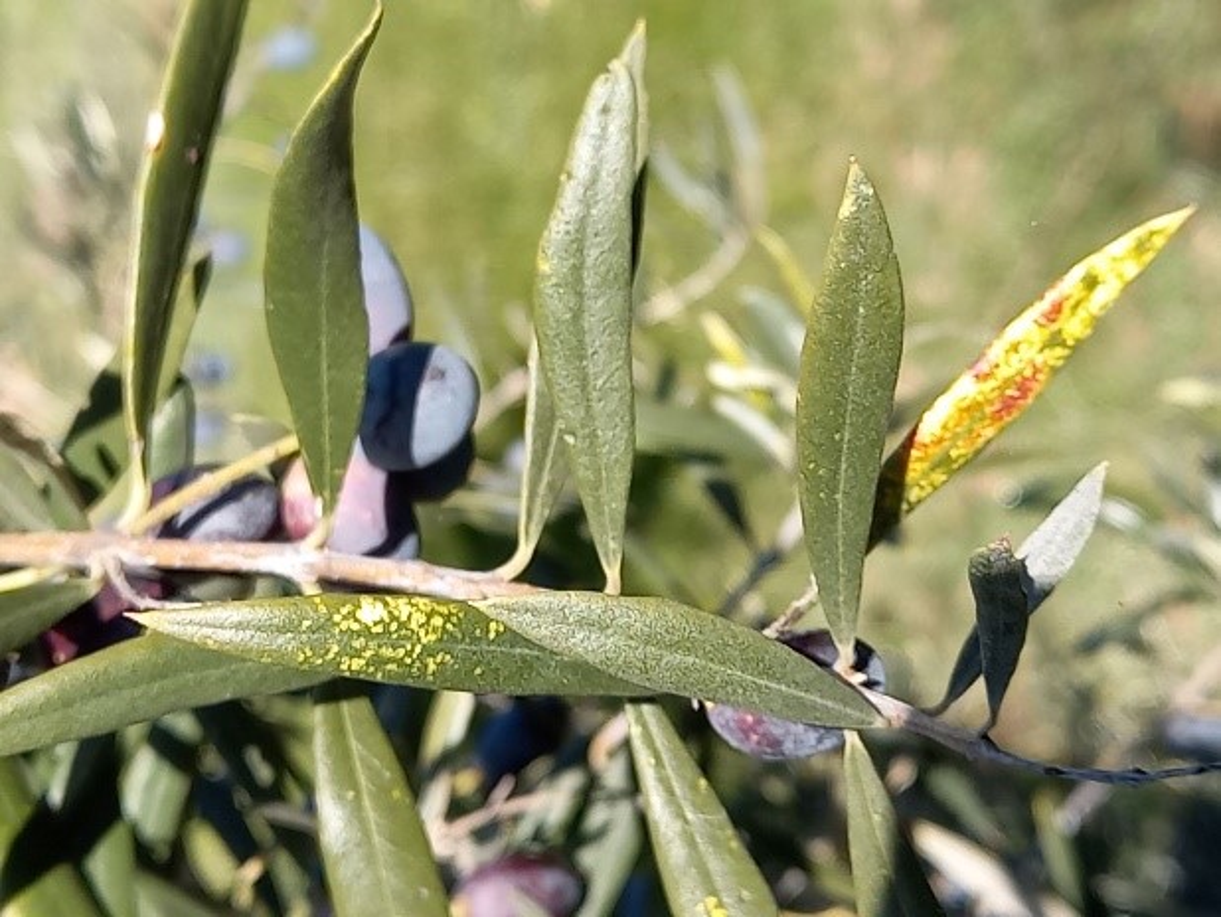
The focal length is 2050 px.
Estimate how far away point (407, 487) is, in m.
0.26
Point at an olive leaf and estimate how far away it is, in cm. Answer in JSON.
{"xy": [593, 309], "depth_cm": 22.5}
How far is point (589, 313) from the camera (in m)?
0.23
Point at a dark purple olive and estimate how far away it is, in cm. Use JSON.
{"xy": [787, 730], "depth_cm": 23.1}
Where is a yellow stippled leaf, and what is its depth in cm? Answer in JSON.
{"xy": [386, 643], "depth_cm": 21.2}
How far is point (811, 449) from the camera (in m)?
0.22
